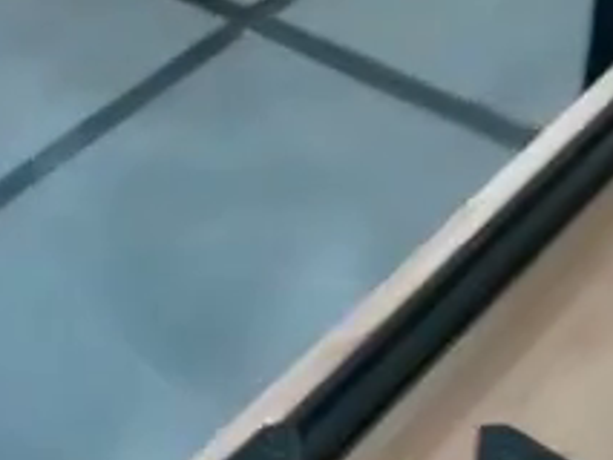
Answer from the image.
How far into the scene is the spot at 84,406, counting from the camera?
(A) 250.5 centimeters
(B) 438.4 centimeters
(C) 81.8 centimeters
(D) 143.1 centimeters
D
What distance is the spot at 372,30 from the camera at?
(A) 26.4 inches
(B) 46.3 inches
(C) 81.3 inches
C
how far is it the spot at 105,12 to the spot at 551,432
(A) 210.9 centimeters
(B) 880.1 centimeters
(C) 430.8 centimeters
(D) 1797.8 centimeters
A
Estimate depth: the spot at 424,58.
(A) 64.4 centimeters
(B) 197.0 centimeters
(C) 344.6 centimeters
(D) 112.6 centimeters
B
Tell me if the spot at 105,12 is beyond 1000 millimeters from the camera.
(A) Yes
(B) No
A
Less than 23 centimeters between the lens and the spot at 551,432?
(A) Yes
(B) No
B
